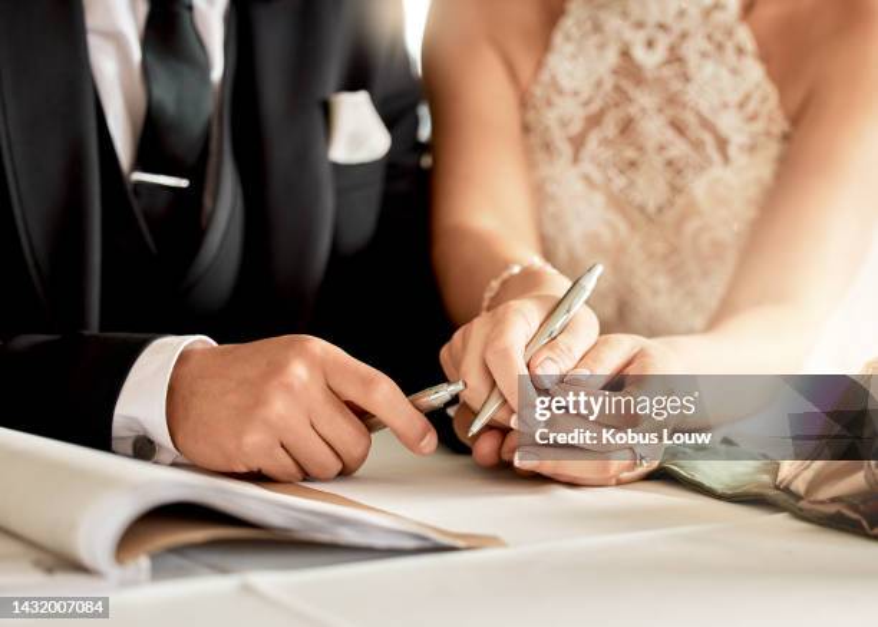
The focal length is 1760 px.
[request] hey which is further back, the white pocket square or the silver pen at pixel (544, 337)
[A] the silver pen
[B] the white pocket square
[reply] [B] the white pocket square
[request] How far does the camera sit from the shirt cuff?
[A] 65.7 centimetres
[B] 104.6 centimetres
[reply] [B] 104.6 centimetres
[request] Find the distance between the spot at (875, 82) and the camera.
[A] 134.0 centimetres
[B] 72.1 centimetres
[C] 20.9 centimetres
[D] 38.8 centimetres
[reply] [A] 134.0 centimetres
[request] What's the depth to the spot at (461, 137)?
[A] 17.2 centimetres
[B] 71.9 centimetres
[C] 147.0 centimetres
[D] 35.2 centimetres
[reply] [C] 147.0 centimetres
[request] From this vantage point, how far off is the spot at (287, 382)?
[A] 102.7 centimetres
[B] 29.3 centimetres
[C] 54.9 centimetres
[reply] [A] 102.7 centimetres
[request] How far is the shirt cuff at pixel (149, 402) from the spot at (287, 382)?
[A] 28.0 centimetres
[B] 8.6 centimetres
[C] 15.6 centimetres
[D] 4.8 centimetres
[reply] [B] 8.6 centimetres
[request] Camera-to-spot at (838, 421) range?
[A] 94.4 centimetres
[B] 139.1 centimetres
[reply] [A] 94.4 centimetres
